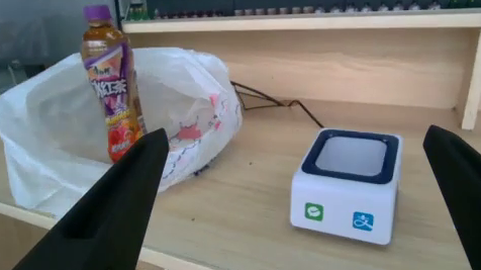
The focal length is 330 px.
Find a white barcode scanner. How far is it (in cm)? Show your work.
Location: (350, 188)
Edge pixels: (293, 177), (397, 191)
Size in the image = √((397 − 293)² + (191 − 177)²) = 105 px
Physical size ≈ 9.2 cm
Depth = focal length × physical size / size in the image = 330 × 9.2 / 105 = 28.9 cm
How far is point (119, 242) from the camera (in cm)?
8.1
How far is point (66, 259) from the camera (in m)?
0.07
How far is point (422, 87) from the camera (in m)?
0.62
